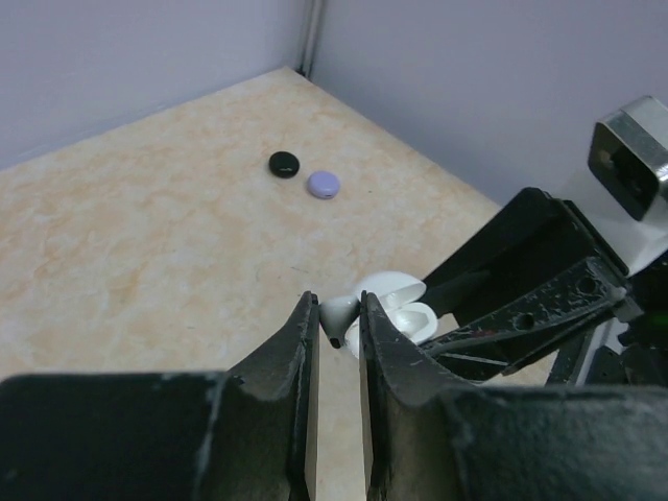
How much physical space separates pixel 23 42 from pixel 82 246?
24.5cm

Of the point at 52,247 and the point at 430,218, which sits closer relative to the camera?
the point at 52,247

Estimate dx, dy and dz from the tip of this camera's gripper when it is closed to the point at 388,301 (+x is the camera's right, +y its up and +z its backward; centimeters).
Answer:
(2.4, -0.6, -5.8)

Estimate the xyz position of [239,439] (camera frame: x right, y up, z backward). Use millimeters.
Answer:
(-10, -19, -41)

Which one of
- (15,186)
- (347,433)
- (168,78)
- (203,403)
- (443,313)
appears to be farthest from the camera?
(168,78)

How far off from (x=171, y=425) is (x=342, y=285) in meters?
0.506

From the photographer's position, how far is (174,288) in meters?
0.477

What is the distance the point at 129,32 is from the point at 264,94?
25.9cm

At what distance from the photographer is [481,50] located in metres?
0.655

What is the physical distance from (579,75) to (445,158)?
0.261 meters

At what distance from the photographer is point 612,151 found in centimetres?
17.9

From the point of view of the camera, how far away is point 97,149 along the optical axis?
583mm

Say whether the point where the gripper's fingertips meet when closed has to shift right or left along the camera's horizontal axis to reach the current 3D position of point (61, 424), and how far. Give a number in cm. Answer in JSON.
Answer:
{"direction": "left", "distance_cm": 2.3}

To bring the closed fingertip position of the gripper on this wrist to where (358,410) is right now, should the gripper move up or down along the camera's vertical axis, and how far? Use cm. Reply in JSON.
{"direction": "down", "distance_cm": 15.3}

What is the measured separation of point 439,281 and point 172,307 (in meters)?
0.344

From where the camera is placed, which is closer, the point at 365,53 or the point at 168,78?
the point at 168,78

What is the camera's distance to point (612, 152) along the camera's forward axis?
0.590ft

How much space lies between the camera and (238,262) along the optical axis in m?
0.520

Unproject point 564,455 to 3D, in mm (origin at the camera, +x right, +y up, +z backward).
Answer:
(17, -15, -30)

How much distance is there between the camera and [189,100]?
0.704 meters

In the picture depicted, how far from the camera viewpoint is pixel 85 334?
1.379 feet

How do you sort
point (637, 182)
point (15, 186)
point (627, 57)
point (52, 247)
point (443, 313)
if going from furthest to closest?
point (627, 57)
point (15, 186)
point (52, 247)
point (443, 313)
point (637, 182)

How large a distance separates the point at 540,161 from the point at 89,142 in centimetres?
71.4

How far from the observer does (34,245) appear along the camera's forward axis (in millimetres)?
468

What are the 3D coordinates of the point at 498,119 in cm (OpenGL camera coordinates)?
(27.3, 22.6, -69.6)

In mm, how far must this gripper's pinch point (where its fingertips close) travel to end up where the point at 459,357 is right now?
104

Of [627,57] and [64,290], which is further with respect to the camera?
[627,57]
